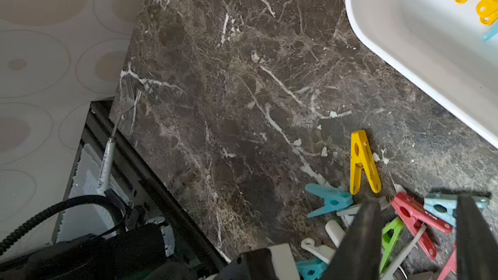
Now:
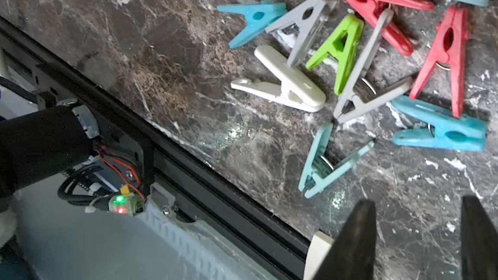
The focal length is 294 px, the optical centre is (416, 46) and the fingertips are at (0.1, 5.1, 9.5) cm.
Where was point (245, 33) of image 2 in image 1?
[321, 210]
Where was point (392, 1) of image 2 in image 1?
[426, 221]
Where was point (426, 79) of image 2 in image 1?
[444, 277]
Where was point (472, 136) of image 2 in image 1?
out of view
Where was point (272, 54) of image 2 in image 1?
[335, 227]
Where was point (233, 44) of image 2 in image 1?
[310, 215]
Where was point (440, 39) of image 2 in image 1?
[454, 255]
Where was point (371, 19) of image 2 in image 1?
[412, 230]
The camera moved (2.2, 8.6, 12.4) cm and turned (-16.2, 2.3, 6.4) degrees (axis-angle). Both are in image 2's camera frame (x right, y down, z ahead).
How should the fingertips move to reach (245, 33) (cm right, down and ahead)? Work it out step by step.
Same point in image 1: (321, 210)
Lens distortion: small, but non-square pixels can throw off triangulation
Depth by eye ≈ 20.2 cm
Right of the camera = (x - centre x) · depth / focal length = (245 - 416) · 20.2 / 294 = -11.7 cm
Down from the camera = (y - centre y) · depth / focal length = (33 - 46) · 20.2 / 294 = -0.9 cm
From the fingertips = (right, down, depth) - fingertips = (-11.7, -0.9, 20.2) - (0.1, 5.1, 9.5) = (-11.8, -6.0, 10.7) cm
Between the fingers? no
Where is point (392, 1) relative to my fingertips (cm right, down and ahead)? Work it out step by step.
Same point in image 1: (426, 221)
Lens distortion: small, but non-square pixels can throw off triangulation
Depth by eye ≈ 15.7 cm
Right of the camera ≈ -1.3 cm
Down from the camera ≈ -2.2 cm
From the fingertips = (right, down, depth) - fingertips = (-1.3, -2.2, 15.7) - (0.1, 5.1, 9.5) = (-1.4, -7.3, 6.2) cm
Between the fingers? no
